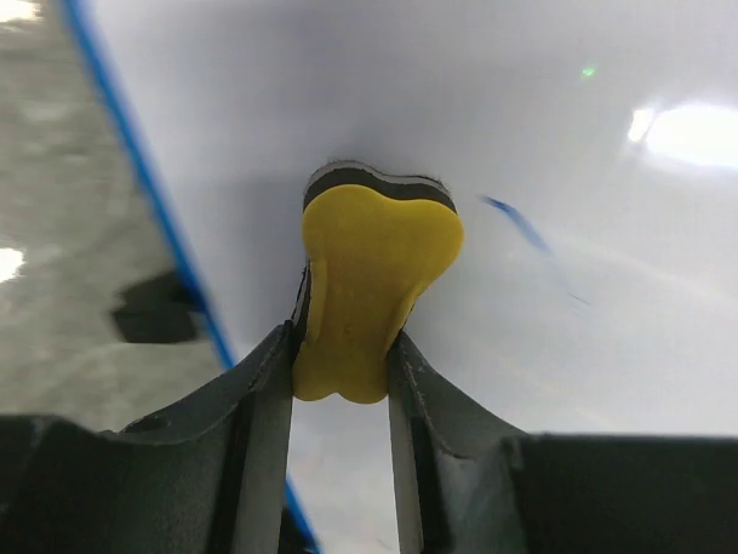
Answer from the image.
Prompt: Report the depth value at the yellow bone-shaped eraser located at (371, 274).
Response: 11.7cm

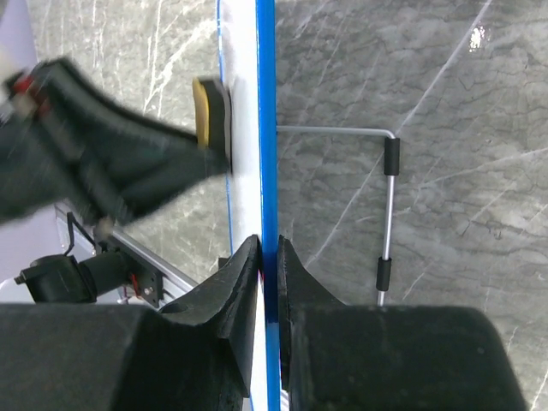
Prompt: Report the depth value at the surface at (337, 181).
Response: 27.6cm

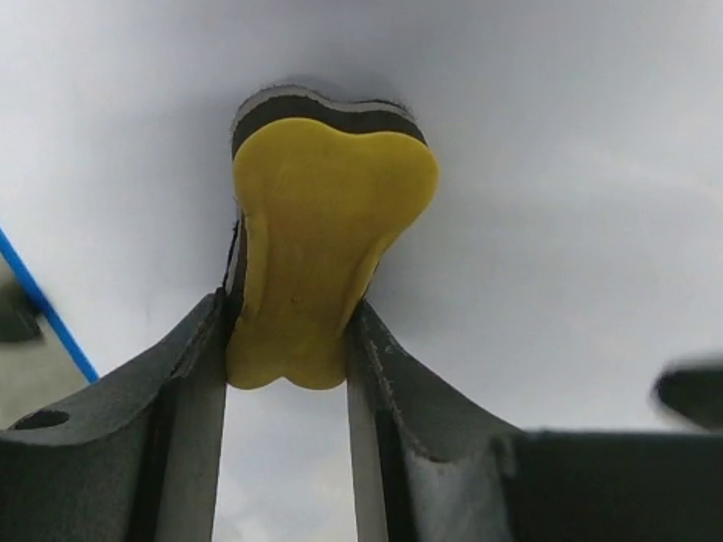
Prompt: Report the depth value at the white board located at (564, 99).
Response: 11.9cm

